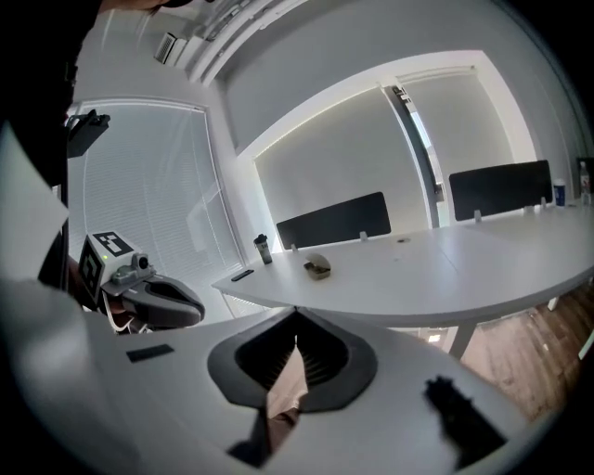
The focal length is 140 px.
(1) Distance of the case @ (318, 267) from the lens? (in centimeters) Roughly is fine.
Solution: 54 centimeters
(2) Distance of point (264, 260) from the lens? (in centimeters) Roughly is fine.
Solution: 97 centimeters
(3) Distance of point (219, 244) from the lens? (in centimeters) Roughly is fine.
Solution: 101 centimeters
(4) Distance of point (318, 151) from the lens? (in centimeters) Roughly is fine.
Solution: 98 centimeters
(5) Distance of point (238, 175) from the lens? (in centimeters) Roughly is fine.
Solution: 121 centimeters
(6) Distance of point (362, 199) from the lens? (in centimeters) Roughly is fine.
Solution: 73 centimeters
